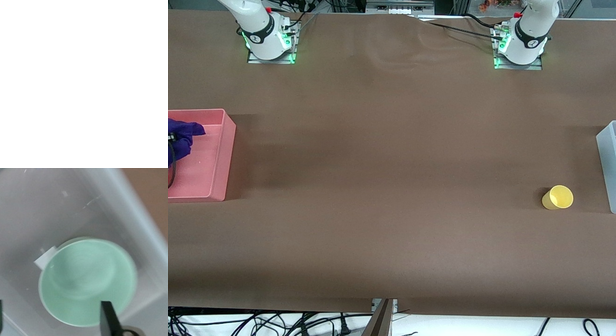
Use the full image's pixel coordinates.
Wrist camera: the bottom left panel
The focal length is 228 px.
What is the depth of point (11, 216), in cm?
28.8
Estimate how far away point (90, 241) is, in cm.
29.4
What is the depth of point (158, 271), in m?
0.31
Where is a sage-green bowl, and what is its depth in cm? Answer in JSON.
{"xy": [87, 281], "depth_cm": 32.2}
